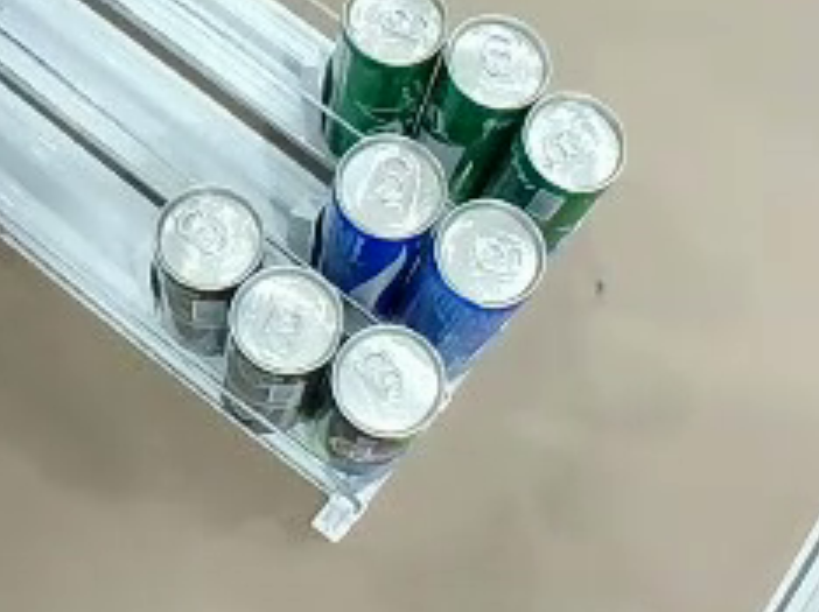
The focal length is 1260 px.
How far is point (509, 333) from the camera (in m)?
0.697
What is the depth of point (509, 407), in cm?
68.4
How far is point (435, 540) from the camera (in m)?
0.660
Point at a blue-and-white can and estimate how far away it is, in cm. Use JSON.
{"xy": [386, 201], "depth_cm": 56.4}
